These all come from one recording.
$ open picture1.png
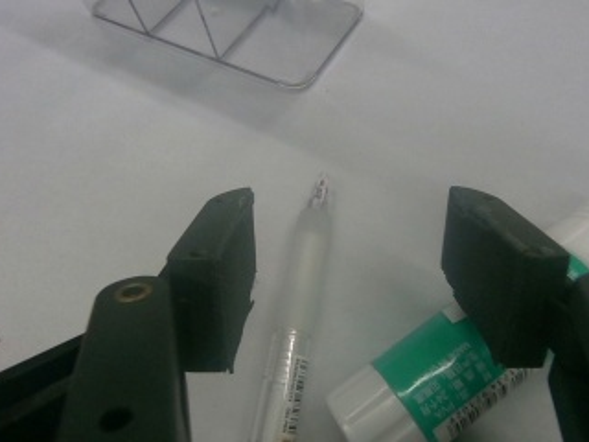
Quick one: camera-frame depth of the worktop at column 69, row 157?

16.5 cm.

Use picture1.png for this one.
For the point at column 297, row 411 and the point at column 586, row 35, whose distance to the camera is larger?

The point at column 586, row 35.

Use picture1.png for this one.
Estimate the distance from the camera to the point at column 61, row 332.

13.3 cm.

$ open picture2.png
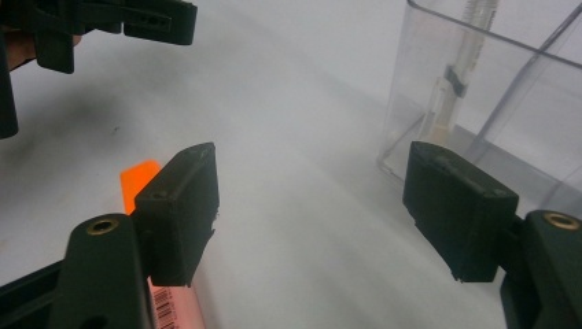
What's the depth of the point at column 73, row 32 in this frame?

13.7 cm.

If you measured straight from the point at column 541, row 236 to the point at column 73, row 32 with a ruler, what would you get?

18.6 cm.

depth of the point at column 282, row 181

18.5 cm.

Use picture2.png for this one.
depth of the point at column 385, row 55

23.4 cm.

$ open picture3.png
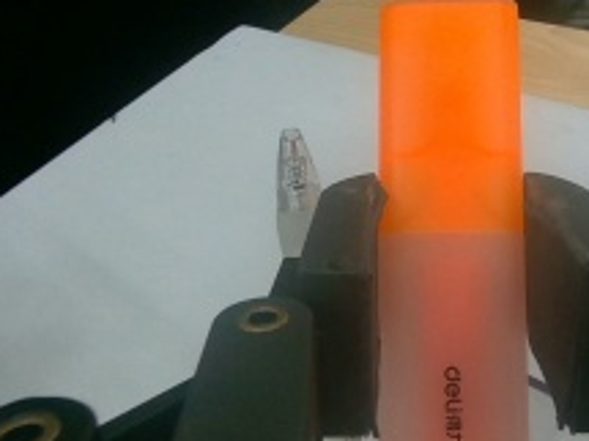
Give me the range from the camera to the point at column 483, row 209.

9.6 cm.

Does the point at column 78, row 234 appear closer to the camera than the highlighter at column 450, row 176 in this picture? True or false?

False.

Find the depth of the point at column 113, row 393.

27.0 cm.

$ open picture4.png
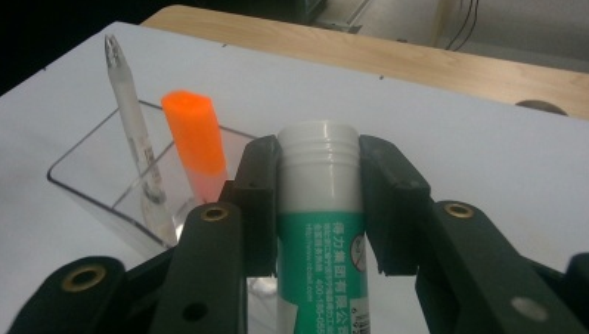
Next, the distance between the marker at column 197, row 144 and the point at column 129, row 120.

5.3 cm.

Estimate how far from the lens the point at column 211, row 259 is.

5.9 cm.

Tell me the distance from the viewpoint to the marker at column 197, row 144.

15.2 cm.

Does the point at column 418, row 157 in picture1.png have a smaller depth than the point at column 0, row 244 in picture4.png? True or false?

True.

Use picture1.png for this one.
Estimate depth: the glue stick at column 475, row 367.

8.8 cm.

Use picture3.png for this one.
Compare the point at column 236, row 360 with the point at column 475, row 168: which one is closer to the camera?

The point at column 236, row 360.

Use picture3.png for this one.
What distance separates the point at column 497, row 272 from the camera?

9.3 cm.

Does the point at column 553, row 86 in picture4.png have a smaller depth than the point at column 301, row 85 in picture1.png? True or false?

False.

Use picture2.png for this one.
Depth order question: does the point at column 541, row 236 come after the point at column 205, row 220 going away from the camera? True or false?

False.

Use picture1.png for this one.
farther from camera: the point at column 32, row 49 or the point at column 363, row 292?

The point at column 32, row 49.

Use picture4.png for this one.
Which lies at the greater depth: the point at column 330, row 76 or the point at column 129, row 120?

The point at column 330, row 76.

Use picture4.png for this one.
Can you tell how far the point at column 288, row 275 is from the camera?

8.8 cm.

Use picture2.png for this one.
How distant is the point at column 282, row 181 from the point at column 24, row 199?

17.5 cm.

